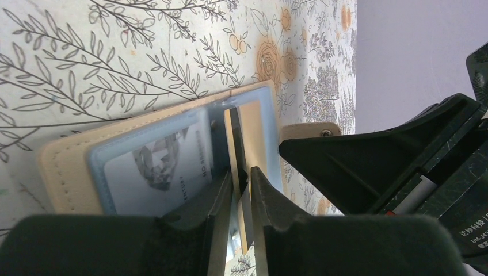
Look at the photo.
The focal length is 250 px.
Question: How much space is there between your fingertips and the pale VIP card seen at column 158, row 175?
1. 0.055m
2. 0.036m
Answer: 1. 0.055m

